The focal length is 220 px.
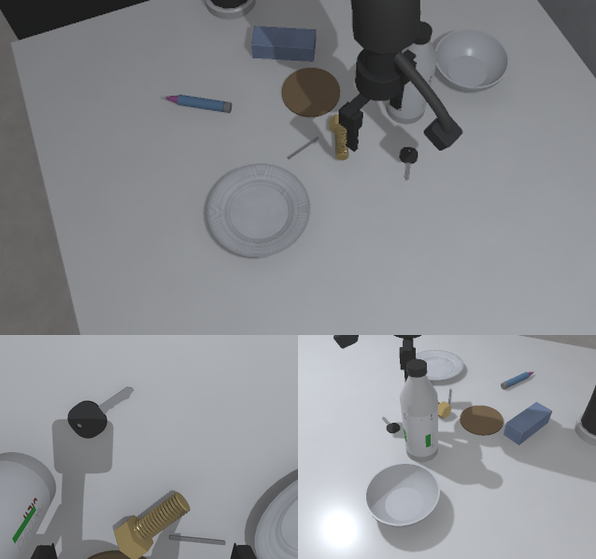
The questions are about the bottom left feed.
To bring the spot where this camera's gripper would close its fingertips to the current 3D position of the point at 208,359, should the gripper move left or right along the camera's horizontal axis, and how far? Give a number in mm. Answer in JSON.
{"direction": "right", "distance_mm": 45}

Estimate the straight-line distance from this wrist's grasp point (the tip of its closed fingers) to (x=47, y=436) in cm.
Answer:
12.0

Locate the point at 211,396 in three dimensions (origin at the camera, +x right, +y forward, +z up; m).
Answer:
(0.047, 0.170, 0.038)

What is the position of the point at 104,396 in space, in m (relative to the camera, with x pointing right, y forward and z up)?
(-0.033, 0.168, 0.038)

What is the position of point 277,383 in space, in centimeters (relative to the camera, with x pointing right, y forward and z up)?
(9.7, 16.8, 4.8)

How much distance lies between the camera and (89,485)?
0.199m

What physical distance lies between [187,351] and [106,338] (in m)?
0.057

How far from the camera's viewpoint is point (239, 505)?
21.5cm

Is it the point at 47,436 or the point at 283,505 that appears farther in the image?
the point at 283,505

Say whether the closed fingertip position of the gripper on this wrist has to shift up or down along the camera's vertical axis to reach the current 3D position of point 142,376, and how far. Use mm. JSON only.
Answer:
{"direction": "up", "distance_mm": 104}

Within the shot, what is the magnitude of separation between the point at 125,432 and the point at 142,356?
0.193 feet

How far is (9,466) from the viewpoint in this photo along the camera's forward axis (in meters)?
0.164

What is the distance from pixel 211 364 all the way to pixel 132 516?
0.487ft

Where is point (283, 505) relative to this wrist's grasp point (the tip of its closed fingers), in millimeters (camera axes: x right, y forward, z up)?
(124, 91, 0)

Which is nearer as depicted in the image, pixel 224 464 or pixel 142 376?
pixel 142 376

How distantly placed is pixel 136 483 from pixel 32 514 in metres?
0.084

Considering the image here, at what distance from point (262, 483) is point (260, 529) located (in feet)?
0.141

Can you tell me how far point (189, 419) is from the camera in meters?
0.177

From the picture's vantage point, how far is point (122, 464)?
0.192 metres

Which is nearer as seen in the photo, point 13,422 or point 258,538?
point 13,422

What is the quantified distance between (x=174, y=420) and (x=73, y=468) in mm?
94

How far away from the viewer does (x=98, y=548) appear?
0.231 meters

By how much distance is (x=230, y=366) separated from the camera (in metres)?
0.162

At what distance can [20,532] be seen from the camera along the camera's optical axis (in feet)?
0.460

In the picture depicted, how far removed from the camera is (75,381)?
16.2cm
